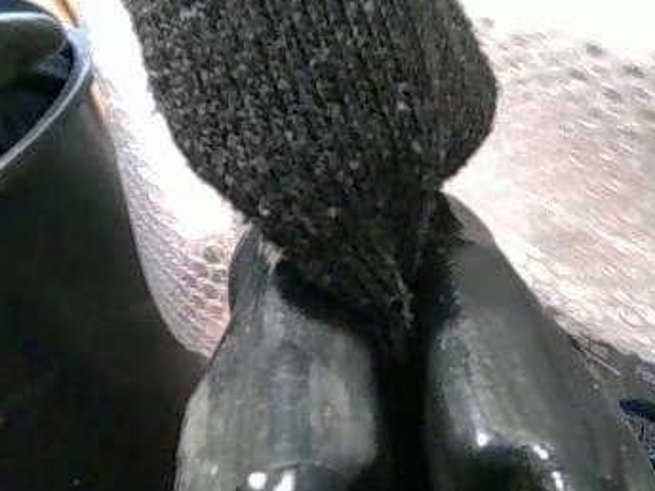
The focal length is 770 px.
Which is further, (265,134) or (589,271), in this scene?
(589,271)

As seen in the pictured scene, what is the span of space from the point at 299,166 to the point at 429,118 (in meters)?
0.011

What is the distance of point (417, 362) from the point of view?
65mm

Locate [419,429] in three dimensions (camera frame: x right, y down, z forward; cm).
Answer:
(0.8, 1.6, 6.6)

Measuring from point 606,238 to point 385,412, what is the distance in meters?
0.148

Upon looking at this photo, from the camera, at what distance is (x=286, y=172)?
6.1 centimetres

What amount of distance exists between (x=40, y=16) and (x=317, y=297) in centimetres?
31.3

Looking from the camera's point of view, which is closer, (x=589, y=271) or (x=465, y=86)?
(x=465, y=86)

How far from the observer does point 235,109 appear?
0.061 metres

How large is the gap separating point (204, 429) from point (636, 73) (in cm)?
12.4

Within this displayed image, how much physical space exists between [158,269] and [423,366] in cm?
21.8

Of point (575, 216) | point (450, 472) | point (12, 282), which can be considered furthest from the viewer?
point (12, 282)

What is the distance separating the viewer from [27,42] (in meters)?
0.318

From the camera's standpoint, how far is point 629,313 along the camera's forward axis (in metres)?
0.208

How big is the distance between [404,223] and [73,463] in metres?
0.354

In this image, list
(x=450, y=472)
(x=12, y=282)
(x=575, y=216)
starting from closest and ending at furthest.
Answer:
(x=450, y=472)
(x=575, y=216)
(x=12, y=282)

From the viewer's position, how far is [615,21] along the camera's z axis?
0.476 ft

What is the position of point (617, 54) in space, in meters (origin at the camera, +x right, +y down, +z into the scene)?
(0.056, -0.037, 0.150)

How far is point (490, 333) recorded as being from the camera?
62mm

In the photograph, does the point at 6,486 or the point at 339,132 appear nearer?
the point at 339,132

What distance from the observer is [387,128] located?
6.1 cm

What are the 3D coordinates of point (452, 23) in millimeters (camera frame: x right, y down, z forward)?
(11, -19, 67)

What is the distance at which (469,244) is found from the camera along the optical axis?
7.1cm
